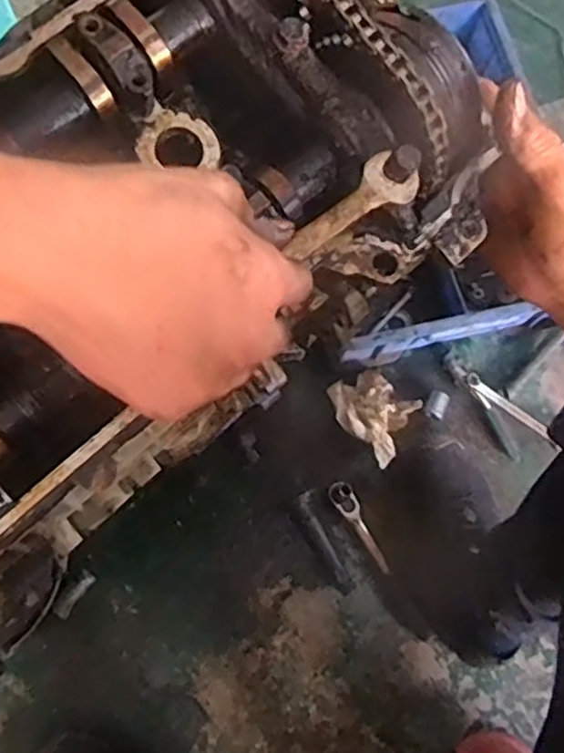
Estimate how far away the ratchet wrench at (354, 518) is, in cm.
81.6
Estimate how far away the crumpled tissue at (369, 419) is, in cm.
84.4
